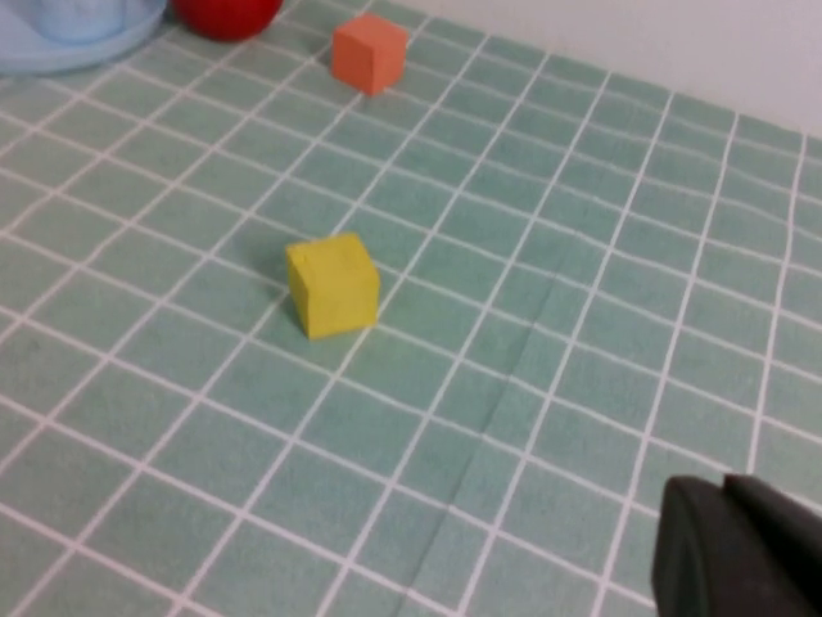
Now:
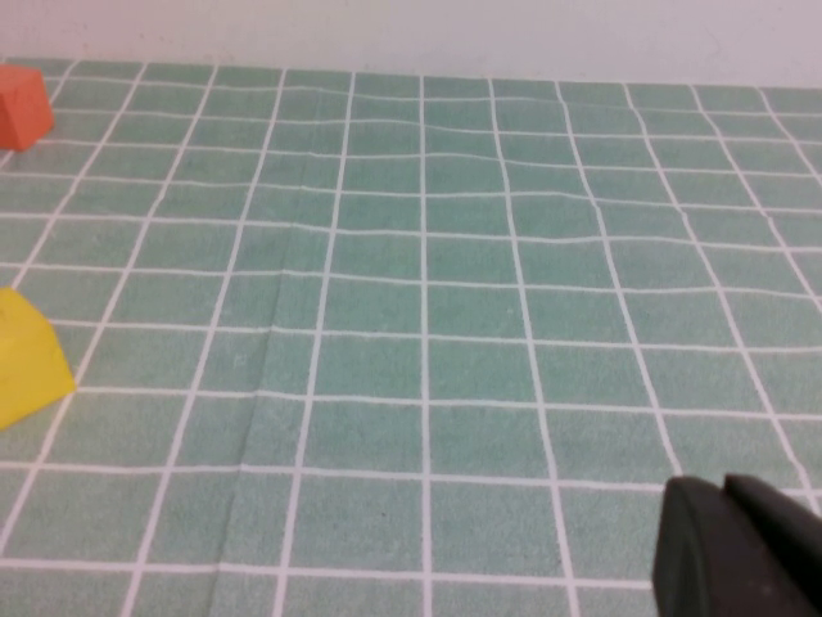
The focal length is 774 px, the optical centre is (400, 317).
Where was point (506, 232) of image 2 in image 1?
[772, 301]
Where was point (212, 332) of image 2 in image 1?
[485, 311]
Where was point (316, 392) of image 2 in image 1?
[556, 394]
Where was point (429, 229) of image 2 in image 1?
[699, 275]
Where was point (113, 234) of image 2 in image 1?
[427, 196]
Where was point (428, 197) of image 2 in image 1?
[707, 242]
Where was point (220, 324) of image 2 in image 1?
[493, 306]
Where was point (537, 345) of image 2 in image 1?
[764, 421]
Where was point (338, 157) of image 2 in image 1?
[634, 176]
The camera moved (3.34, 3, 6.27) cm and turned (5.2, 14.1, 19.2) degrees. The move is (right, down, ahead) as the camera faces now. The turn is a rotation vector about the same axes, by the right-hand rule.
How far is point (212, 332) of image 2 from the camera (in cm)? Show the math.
Same point in image 1: (485, 311)
Lens distortion: small
Corrected for the turn = (485, 311) rotated by (-5.2, -14.1, -19.2) degrees = (302, 385)
Disparity in x = 302 - 212 = 90 px
Pixels from centre = 302 - 400 = -98 px
Depth = (focal length · move right - pixels from centre · move ahead) / disparity = (774 · 3.34 - (-98) · 6.27) / 90 = (2585.16 - (-614.46)) / 90 = 3199.62 / 90 = 35.6 cm
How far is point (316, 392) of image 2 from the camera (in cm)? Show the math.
Same point in image 1: (556, 394)
Lens distortion: small
Corrected for the turn = (556, 394) rotated by (-5.2, -14.1, -19.2) degrees = (395, 438)
Disparity in x = 395 - 316 = 79 px
Pixels from centre = 395 - 400 = -5 px
Depth = (focal length · move right - pixels from centre · move ahead) / disparity = (774 · 3.34 - (-5) · 6.27) / 79 = (2585.16 - (-31.35)) / 79 = 2616.51 / 79 = 33.1 cm
